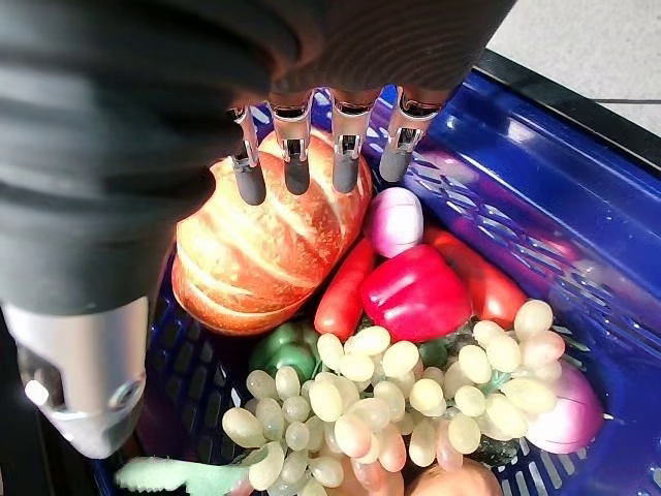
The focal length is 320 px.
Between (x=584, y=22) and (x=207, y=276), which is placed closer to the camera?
(x=207, y=276)

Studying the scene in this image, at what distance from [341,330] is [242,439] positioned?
111 millimetres

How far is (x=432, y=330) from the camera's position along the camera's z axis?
0.783 ft

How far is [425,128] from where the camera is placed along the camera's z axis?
128 millimetres

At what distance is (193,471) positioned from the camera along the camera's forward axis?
174 mm

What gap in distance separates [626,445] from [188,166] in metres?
0.292

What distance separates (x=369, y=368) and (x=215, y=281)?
12.6cm

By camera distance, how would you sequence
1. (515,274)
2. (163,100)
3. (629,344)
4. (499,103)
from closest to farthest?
(163,100), (499,103), (629,344), (515,274)

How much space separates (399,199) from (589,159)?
0.504 feet

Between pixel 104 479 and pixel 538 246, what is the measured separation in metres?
0.281

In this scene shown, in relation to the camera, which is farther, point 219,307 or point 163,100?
point 219,307

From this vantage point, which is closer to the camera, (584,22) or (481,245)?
(481,245)

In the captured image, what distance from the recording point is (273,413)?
0.229 meters

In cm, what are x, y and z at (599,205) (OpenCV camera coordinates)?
(11.4, -2.4, 13.1)

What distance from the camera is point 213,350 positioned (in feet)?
1.012

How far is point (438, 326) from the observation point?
239mm

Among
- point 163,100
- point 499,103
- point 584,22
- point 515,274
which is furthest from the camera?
point 584,22

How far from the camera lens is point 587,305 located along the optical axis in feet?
0.620

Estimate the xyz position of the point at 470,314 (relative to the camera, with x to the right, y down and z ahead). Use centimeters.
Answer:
(11.7, 3.7, 24.7)

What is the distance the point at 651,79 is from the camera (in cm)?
41.0

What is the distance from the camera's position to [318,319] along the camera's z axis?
0.284 metres

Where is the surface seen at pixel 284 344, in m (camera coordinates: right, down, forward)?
(-0.027, 0.069, 0.281)

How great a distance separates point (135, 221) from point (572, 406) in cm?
28.9
